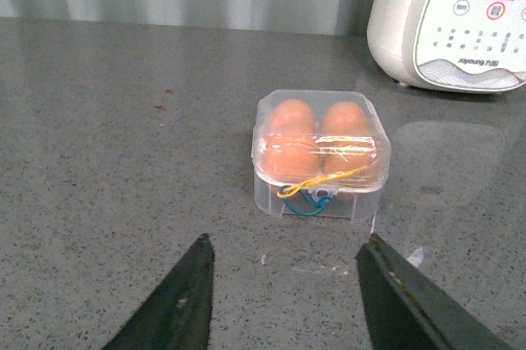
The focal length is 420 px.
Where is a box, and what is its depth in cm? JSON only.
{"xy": [320, 143], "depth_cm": 30.1}
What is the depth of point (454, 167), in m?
0.390
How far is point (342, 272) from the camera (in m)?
0.274
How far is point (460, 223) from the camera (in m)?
0.323
